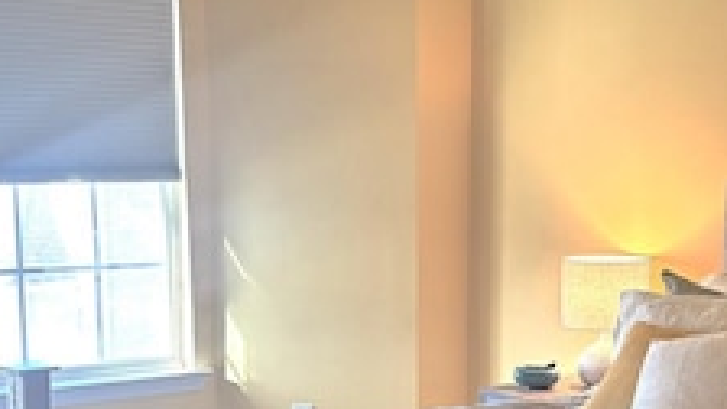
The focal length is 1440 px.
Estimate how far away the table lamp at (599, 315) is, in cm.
440.2
